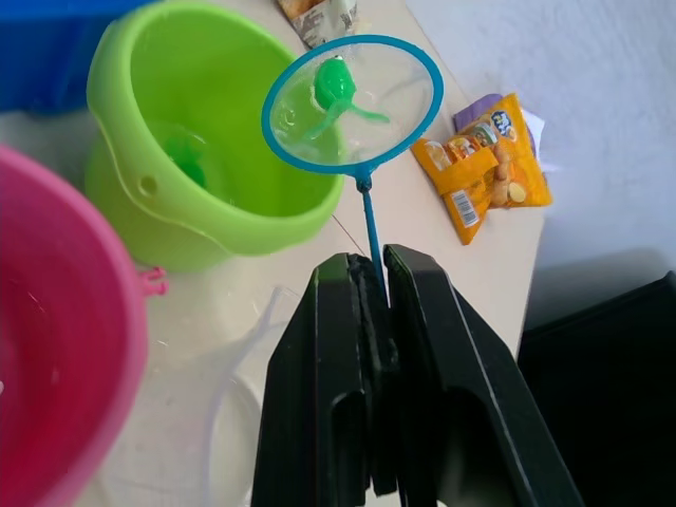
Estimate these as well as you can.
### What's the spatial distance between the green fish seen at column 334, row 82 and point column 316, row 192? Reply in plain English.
~5.0 centimetres

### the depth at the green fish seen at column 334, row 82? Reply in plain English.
The green fish seen at column 334, row 82 sits about 17.5 centimetres away.

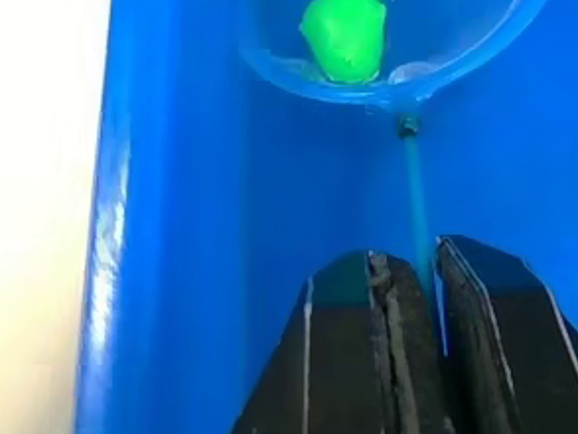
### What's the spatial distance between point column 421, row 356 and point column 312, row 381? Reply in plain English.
~1.1 centimetres

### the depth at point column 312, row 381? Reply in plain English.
Point column 312, row 381 sits about 6.6 centimetres away.

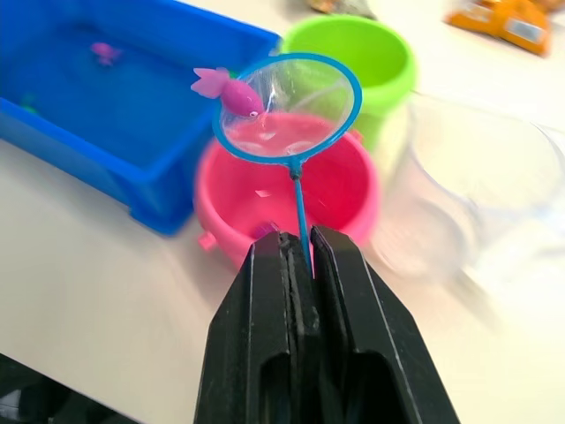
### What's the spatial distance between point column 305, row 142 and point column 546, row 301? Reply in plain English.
~25.7 centimetres

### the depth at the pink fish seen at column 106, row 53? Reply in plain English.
The pink fish seen at column 106, row 53 sits about 40.2 centimetres away.

